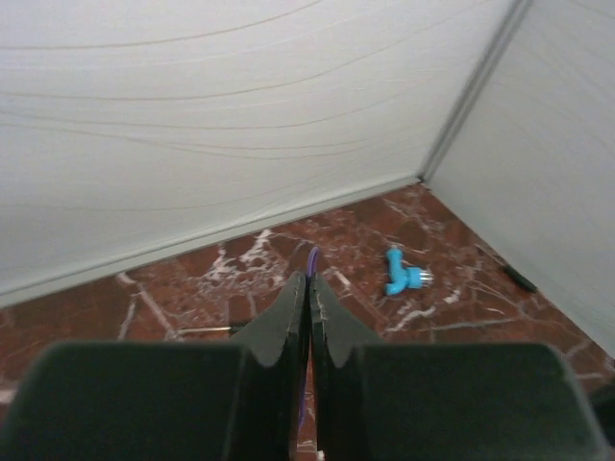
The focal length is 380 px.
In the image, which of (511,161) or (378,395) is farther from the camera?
(511,161)

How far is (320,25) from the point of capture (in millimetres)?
487

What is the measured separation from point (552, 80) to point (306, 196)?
1.668 ft

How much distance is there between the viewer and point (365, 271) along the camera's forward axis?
0.684 m

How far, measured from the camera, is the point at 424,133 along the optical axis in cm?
84.0

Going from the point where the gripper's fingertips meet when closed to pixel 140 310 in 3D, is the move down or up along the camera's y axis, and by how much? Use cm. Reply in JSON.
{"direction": "down", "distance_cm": 9.5}

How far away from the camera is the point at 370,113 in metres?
0.681

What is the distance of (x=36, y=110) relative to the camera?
37.7 centimetres

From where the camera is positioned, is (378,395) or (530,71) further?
(530,71)

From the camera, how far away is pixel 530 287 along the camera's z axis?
729mm

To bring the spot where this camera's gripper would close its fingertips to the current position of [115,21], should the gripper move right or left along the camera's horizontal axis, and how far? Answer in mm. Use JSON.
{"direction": "left", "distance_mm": 180}

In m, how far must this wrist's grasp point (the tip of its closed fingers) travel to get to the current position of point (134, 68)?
0.363

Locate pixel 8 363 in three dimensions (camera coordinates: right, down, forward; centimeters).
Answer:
(-36.4, 16.0, 45.1)

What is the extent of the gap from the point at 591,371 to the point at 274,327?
770 mm

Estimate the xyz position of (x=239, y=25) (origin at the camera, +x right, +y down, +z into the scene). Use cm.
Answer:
(-7.9, -23.7, 42.9)

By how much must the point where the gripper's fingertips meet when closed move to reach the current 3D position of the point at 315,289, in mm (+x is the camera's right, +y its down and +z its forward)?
(9, 1, -29)

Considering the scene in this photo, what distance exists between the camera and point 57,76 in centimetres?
36.5

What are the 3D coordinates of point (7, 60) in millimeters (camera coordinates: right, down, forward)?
(-271, -154, 336)

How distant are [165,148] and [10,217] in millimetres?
198

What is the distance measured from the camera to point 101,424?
30 mm

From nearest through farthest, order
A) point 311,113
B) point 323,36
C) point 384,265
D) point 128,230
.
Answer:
point 323,36 → point 128,230 → point 311,113 → point 384,265

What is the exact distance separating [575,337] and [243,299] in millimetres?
606

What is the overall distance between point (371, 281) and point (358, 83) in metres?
0.337

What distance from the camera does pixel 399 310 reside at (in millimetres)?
639

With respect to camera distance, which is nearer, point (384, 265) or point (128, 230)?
point (128, 230)

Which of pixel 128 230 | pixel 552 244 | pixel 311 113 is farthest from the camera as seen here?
pixel 552 244

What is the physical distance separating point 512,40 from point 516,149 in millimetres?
211
